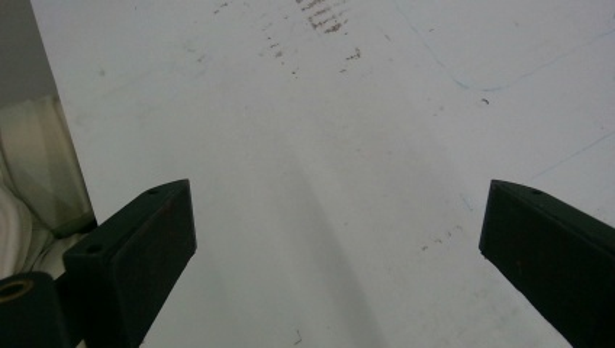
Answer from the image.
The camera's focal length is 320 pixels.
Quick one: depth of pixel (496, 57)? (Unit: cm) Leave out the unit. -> 26.9
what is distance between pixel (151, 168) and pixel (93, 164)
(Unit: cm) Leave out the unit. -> 4.9
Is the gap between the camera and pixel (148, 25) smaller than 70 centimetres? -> yes
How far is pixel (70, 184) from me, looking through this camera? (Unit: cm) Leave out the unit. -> 39.9
